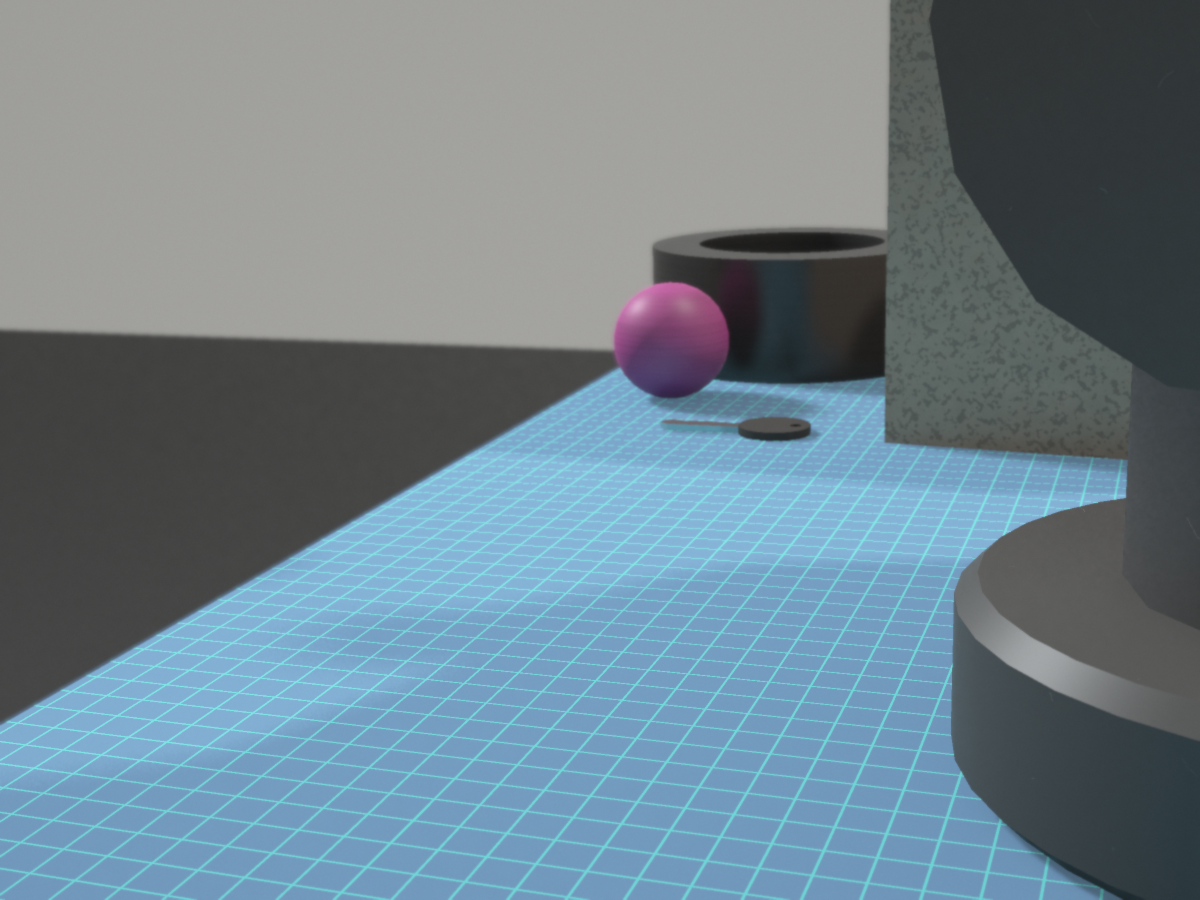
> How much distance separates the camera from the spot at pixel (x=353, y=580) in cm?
41.5
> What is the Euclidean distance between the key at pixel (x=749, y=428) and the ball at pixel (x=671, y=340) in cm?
5.7
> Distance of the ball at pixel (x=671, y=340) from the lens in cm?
59.5
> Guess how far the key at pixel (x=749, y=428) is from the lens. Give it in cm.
55.4
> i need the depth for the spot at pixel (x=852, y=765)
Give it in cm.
30.1
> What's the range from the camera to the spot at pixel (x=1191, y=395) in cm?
25.9
